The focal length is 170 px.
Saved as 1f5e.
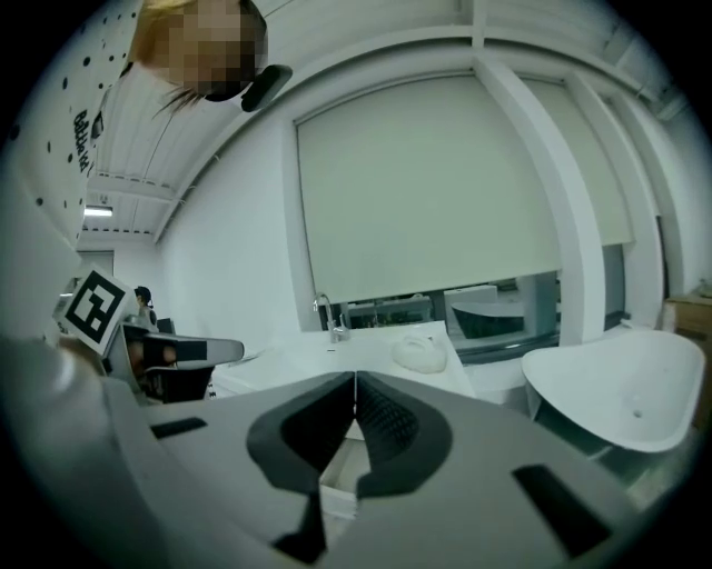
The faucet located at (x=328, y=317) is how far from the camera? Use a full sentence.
Relative to the camera, the faucet located at (x=328, y=317) sits at a depth of 80.7 centimetres.
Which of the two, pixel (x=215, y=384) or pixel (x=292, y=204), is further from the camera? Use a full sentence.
Comparing pixel (x=292, y=204) and pixel (x=215, y=384), the more distant object is pixel (x=292, y=204).
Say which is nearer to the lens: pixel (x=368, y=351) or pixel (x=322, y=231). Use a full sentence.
The nearer to the camera, of pixel (x=368, y=351) and pixel (x=322, y=231), is pixel (x=368, y=351).
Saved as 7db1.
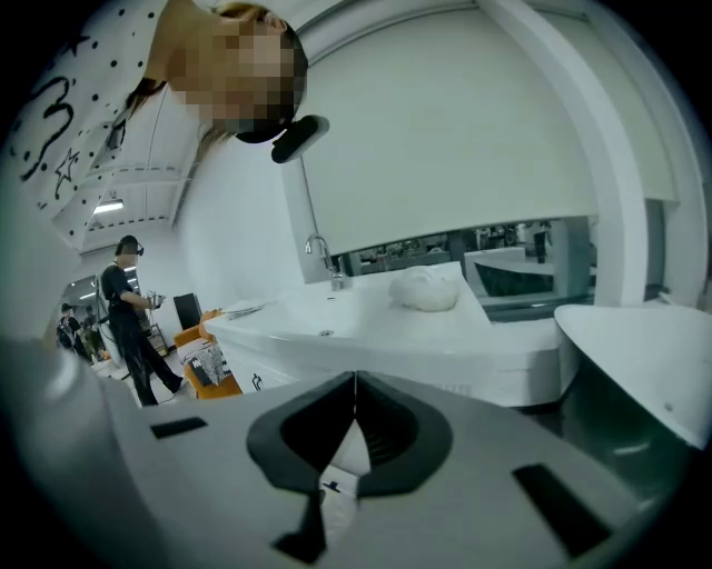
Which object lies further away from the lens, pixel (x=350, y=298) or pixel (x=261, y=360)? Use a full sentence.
Measured from the camera, the farther of pixel (x=350, y=298) and pixel (x=261, y=360) is pixel (x=350, y=298).
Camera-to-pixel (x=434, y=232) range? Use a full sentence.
The distance between the camera and pixel (x=434, y=232) comes out to 72.9 centimetres.
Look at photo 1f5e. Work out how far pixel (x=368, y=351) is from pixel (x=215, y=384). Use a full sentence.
The estimated distance from pixel (x=215, y=384) to pixel (x=368, y=351) is 72.7 centimetres.
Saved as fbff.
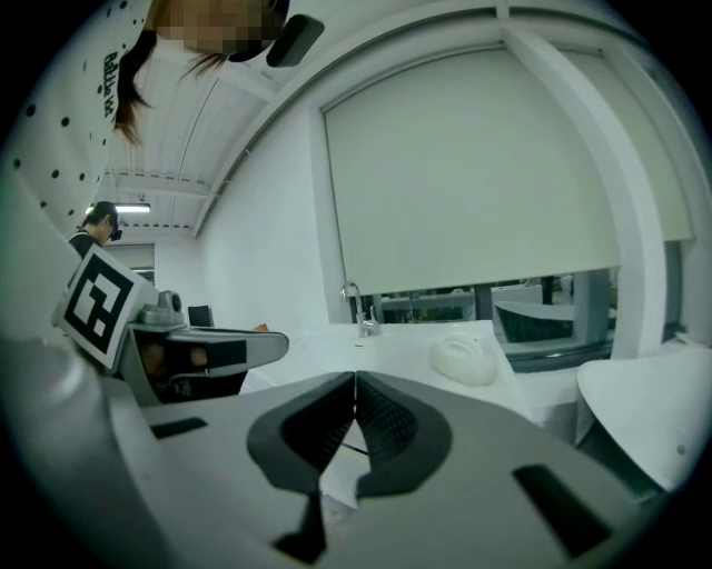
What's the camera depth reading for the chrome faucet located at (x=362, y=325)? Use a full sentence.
The chrome faucet located at (x=362, y=325) appears at a camera distance of 73.4 centimetres.
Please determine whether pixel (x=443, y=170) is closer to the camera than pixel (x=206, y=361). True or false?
False.
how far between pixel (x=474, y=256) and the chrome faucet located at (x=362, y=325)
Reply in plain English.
Straight-line distance, pixel (x=474, y=256) to the chrome faucet located at (x=362, y=325): 60.3 centimetres.
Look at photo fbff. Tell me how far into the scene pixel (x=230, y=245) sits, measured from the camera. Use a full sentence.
The depth at pixel (x=230, y=245) is 169.0 centimetres.
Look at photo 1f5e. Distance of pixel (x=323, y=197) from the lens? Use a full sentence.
Along the camera's viewing axis, pixel (x=323, y=197) is 104.5 centimetres out.
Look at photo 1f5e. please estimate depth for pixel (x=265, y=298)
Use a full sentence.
The depth at pixel (x=265, y=298) is 104.9 centimetres.
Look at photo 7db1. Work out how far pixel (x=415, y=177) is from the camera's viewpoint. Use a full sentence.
Pixel (x=415, y=177) sits 68.9 centimetres from the camera.
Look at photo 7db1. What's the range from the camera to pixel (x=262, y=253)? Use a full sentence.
The z-distance from the camera to pixel (x=262, y=253) is 106.2 centimetres.
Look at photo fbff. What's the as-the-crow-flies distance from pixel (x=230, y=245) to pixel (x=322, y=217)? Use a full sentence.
The segment joining pixel (x=230, y=245) and pixel (x=322, y=217) has a length of 146.9 centimetres.
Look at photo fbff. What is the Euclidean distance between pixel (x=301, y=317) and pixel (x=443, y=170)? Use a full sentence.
In the real scene, pixel (x=301, y=317) and pixel (x=443, y=170) are separated by 117.2 centimetres, point to point.
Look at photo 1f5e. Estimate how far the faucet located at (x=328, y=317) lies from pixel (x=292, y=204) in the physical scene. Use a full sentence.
The 3D distance between pixel (x=292, y=204) and the faucet located at (x=328, y=317) comes to 81.3 centimetres.
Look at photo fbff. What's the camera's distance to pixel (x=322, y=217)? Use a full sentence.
From the lens, pixel (x=322, y=217) is about 97.2 centimetres away.
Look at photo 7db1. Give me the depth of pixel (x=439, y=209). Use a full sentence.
In camera coordinates, pixel (x=439, y=209) has a depth of 68.6 centimetres.
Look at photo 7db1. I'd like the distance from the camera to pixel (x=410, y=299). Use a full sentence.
The camera sees pixel (x=410, y=299) at a depth of 37.5 centimetres.
